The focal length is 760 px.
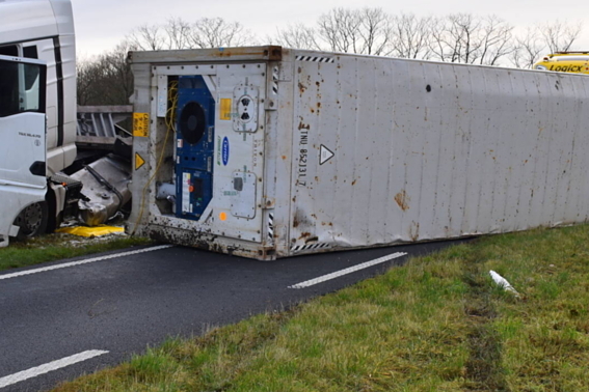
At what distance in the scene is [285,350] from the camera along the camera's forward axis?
224 inches

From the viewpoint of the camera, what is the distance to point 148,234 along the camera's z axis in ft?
37.2

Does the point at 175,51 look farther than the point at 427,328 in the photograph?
Yes

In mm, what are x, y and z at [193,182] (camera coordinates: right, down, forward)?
(-1417, -195, 10714)

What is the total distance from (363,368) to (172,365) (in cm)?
134

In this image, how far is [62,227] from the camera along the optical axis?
1255cm

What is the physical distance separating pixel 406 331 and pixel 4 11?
7734 millimetres

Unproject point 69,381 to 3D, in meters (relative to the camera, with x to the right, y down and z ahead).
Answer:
(-1.54, 1.27, 5.19)

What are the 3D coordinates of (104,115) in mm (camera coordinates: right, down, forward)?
(-3755, -1587, 15084)

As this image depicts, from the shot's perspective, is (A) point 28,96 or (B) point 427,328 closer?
(B) point 427,328

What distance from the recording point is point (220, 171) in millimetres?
10277

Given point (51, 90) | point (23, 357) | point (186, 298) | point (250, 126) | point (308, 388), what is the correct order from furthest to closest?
1. point (51, 90)
2. point (250, 126)
3. point (186, 298)
4. point (23, 357)
5. point (308, 388)

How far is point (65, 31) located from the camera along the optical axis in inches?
483

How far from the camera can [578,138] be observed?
12854mm

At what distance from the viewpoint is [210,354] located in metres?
5.68

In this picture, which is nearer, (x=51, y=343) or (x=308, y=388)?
(x=308, y=388)

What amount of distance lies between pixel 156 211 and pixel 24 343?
5.11 meters

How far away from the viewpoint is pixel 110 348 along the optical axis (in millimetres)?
6074

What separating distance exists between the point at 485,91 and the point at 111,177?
6.54 meters

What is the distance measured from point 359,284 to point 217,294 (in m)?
1.53

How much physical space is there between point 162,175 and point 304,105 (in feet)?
8.39

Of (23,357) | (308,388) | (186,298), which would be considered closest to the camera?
(308,388)

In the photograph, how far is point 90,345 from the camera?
6165 mm
